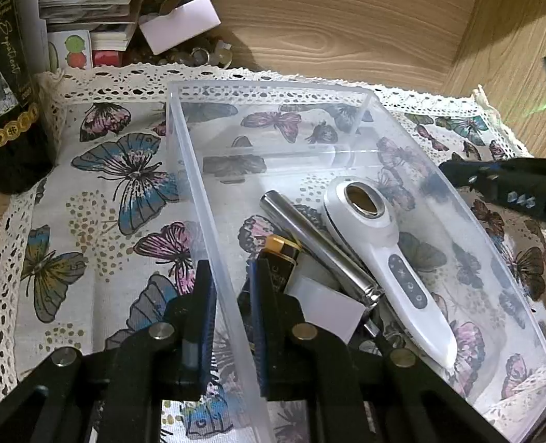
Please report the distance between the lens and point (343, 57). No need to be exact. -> 16 inches.
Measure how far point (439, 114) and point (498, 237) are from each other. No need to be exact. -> 8 inches.
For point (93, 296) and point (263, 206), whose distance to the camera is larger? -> Point (263, 206).
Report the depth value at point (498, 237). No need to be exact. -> 11 inches.
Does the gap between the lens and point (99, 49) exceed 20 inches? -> No.
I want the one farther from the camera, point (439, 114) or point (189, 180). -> Point (439, 114).
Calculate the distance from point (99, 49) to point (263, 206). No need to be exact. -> 7 inches.
